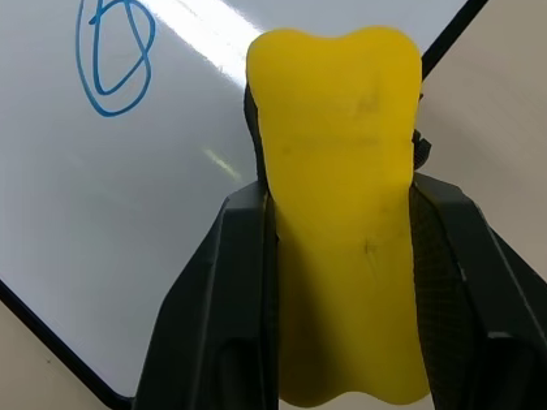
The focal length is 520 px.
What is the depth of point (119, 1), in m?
0.161
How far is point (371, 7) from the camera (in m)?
0.143
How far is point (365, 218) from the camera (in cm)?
9.0
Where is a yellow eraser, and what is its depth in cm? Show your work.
Pixel: (344, 228)
Endpoints: (332, 36), (342, 393)
Apparent span = sqrt((342 - 332)**2 + (393 - 36)**2) = 357 px
Physical span ~ 6.5 cm
Distance from the camera = focal length * physical span / apparent span = 520 * 6.5 / 357 = 9.5 cm
